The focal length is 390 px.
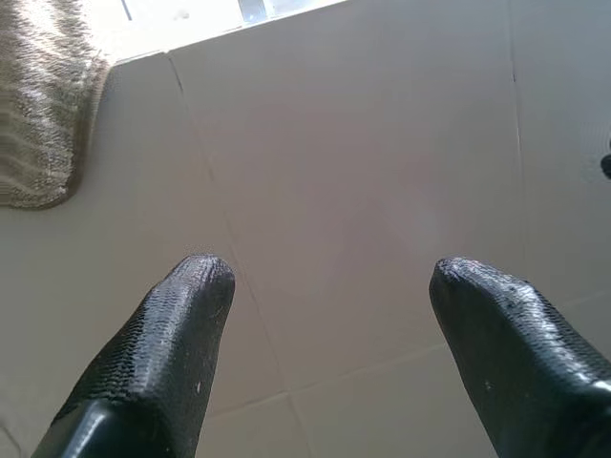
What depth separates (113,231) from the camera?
0.246 meters

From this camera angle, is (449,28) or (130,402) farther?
(449,28)

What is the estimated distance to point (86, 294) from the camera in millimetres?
257

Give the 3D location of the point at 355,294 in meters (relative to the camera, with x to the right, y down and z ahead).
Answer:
(0.035, 0.049, 0.287)

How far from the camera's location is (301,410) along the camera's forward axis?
1.029 ft

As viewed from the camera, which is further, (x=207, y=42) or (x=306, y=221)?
(x=306, y=221)

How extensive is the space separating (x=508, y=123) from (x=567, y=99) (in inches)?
1.69

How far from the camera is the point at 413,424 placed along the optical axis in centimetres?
33.4

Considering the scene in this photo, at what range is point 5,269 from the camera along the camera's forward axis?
24.4 cm

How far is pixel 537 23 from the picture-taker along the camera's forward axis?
0.238 m

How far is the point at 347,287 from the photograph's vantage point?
0.284 metres

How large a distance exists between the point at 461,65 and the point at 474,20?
2.6cm

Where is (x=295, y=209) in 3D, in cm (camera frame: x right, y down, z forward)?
(-0.9, -1.2, 26.0)

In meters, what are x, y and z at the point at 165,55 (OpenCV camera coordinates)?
(-0.080, -0.097, 0.217)

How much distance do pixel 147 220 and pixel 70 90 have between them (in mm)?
84

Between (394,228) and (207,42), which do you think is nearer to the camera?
(207,42)

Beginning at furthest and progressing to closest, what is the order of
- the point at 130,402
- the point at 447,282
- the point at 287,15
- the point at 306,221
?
1. the point at 306,221
2. the point at 287,15
3. the point at 447,282
4. the point at 130,402

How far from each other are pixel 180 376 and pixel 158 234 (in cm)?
20.4

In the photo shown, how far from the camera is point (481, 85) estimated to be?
0.811 feet

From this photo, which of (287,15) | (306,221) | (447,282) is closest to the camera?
(447,282)

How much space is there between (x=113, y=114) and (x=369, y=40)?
0.510 feet

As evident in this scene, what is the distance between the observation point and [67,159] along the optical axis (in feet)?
0.711
